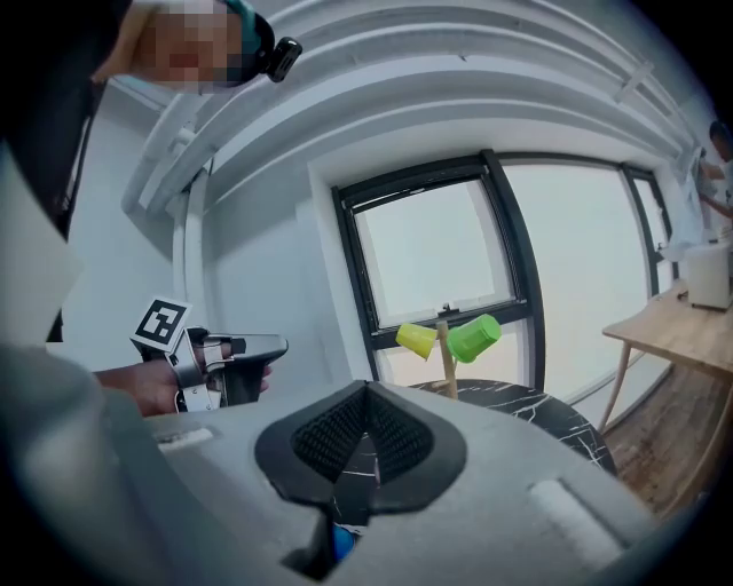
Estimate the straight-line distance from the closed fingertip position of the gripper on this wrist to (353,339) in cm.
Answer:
66.3

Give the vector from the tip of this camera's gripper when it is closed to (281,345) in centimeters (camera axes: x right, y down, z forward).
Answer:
(-10.6, 1.2, 10.1)

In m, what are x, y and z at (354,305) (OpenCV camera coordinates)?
(-0.066, 0.050, 0.878)

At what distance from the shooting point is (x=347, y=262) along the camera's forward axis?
892mm

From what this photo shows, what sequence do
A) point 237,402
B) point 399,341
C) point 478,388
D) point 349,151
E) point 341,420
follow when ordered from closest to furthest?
1. point 341,420
2. point 237,402
3. point 399,341
4. point 478,388
5. point 349,151

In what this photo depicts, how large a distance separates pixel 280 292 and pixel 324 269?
0.800ft

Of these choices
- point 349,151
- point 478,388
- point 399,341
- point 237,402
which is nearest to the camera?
point 237,402

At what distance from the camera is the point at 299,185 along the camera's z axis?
66.0 cm

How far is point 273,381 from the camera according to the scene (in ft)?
2.445

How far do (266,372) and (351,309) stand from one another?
59.7cm

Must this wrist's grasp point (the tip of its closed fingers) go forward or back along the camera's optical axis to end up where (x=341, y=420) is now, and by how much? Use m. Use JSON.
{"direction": "back", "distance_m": 0.023}

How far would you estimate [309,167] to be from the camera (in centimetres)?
66.2

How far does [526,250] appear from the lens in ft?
2.202

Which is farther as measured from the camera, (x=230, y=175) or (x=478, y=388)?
(x=230, y=175)

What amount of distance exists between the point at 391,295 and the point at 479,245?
1.872 ft

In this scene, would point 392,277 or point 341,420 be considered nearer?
point 341,420

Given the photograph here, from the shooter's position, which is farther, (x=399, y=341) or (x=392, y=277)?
(x=392, y=277)

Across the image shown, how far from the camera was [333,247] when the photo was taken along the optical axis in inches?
30.00

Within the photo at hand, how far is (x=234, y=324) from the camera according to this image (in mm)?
799

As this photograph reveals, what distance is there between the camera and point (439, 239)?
88.3cm

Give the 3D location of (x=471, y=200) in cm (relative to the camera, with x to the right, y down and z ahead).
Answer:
(58.9, -53.7, 82.2)

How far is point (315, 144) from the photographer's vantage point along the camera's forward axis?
2.100 feet

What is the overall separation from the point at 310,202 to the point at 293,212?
0.315ft

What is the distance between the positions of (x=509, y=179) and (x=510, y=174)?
40mm

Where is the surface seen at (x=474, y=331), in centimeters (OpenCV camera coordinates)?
(17.3, 5.8, 24.9)

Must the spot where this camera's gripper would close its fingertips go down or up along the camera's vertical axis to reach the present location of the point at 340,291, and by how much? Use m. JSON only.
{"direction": "up", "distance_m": 0.070}

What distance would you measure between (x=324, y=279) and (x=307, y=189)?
407mm
